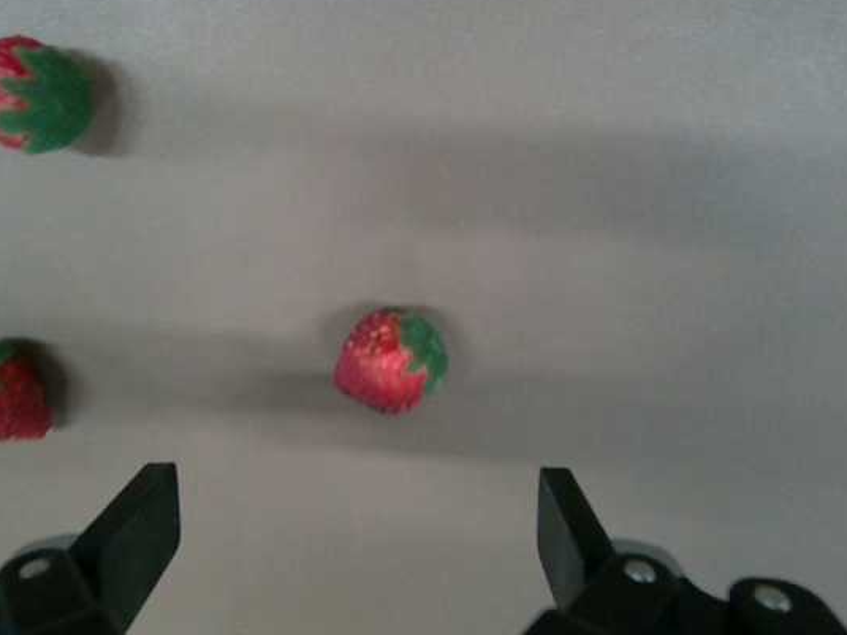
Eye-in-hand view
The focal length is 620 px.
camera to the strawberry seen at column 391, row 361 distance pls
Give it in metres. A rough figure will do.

Maybe 0.19m.

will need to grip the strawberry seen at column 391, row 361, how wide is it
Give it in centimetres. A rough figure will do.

Probably around 3cm.

